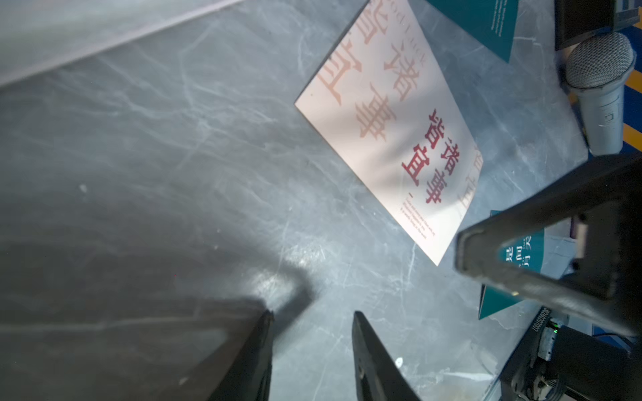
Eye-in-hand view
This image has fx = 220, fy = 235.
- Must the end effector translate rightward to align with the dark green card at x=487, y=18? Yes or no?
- yes
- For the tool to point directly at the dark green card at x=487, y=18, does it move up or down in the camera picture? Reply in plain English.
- Up from the camera's view.
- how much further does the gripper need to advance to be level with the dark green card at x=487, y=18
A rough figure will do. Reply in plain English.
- Around 14 cm to go.
